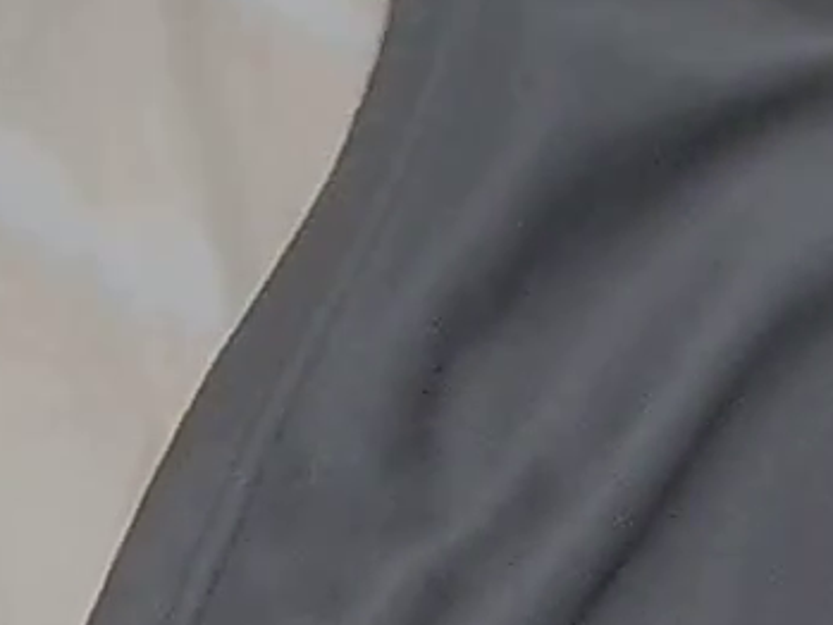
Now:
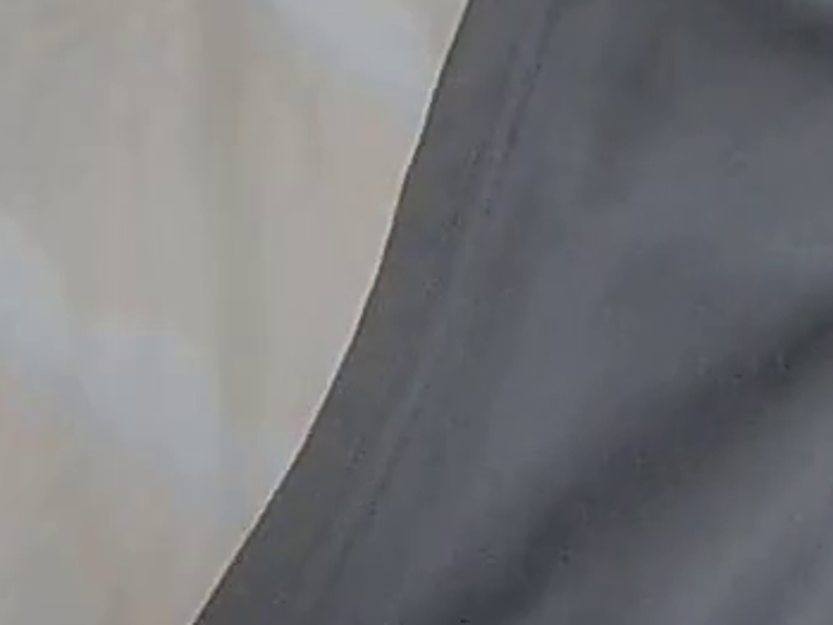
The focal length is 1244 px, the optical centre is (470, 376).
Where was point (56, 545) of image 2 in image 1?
[89, 389]
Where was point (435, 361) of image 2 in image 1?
[388, 238]
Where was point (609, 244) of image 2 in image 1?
[519, 145]
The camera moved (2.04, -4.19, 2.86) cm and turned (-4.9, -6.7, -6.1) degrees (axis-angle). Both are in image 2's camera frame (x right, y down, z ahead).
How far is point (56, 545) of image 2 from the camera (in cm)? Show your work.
Same point in image 1: (89, 389)
Lens distortion: too large to triangulate
Depth ≈ 16.2 cm
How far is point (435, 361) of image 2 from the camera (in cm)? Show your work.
Same point in image 1: (388, 238)
Lens distortion: small
Without the rotation = (388, 238) rotated by (4.9, 6.7, 6.1) degrees = (554, 129)
Parallax in y = 129 − 361 = -232 px
Pixels from centre = 129 − 376 = -247 px
Depth = (focal length × move down − pixels from centre × move ahead) / parallax = (1244 × (-4.19) − (-247) × 2.86) / (-232) = (-5212.36 − (-706.42)) / (-232) = -4505.94 / (-232) = 19.4 cm
